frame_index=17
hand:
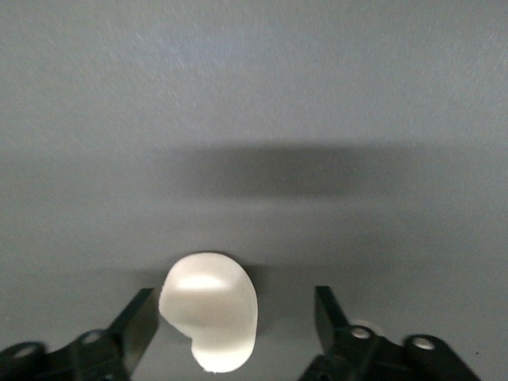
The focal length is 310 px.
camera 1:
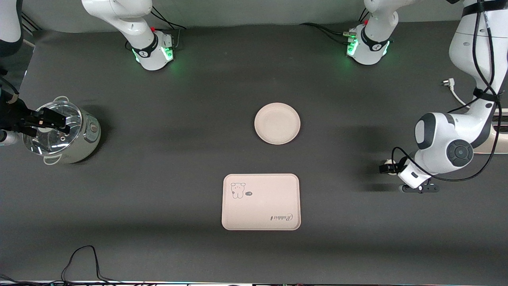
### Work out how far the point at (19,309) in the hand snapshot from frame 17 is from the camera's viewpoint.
17.6 cm

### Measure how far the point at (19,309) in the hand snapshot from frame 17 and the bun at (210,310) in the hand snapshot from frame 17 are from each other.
11.6 cm

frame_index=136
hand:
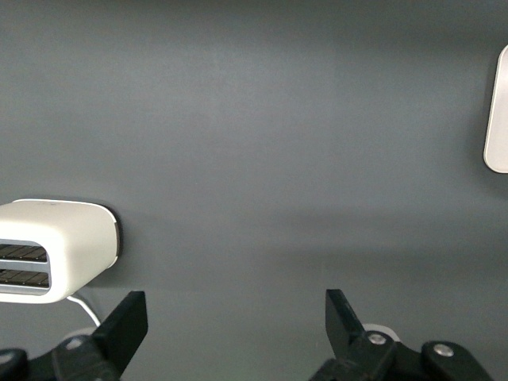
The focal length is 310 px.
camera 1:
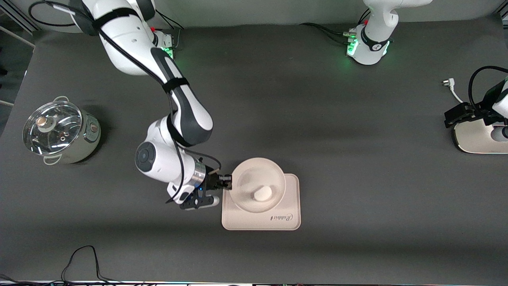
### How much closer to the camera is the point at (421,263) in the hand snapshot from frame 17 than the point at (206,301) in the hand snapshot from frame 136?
44.1 cm

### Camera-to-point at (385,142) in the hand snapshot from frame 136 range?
53.7 cm

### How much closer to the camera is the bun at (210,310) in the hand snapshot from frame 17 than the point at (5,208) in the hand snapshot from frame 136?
36.2 cm

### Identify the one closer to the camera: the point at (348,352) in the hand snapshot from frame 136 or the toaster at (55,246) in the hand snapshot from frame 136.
The point at (348,352) in the hand snapshot from frame 136

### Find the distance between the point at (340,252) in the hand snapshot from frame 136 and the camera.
58.0 cm

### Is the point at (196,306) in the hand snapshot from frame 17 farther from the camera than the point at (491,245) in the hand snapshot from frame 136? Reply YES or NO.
NO

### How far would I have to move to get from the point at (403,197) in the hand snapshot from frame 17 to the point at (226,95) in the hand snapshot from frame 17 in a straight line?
10.8 cm

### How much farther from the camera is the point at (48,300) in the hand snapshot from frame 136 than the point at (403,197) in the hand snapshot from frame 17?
29.7 cm

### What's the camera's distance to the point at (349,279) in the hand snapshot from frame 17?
17.7 cm

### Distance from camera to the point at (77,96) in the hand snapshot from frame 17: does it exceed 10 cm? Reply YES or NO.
YES

